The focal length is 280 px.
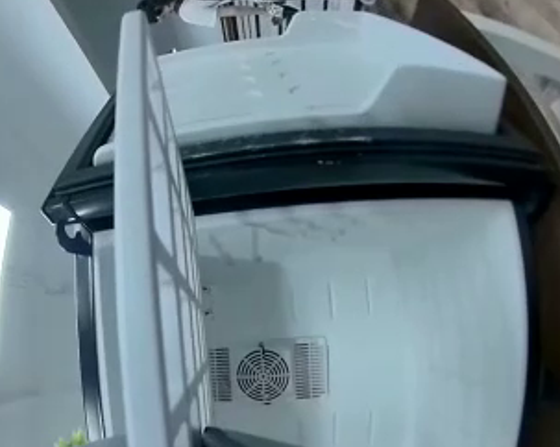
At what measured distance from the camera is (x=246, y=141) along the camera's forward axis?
0.710 ft

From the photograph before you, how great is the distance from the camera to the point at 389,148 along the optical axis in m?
0.23

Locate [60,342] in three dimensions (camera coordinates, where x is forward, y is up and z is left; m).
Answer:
(2.655, -1.487, 2.852)

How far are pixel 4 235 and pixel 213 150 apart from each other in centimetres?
224.5

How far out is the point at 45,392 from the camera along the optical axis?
211.7cm

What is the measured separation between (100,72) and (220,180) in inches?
113.63

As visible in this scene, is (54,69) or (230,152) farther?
(54,69)

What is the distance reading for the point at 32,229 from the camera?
255.3 cm

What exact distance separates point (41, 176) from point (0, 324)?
77.40 inches

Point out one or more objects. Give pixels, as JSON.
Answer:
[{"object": "shelf", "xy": [158, 329]}]

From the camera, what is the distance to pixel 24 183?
8.279ft

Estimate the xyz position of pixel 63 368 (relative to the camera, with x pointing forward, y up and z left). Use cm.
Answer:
(258.4, -185.4, 280.9)

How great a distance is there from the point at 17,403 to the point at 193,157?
11.644 feet

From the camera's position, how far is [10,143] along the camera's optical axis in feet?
7.21

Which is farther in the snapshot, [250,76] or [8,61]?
[8,61]

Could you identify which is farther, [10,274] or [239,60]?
[10,274]

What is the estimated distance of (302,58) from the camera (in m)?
0.40

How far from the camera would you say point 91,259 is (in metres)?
0.22
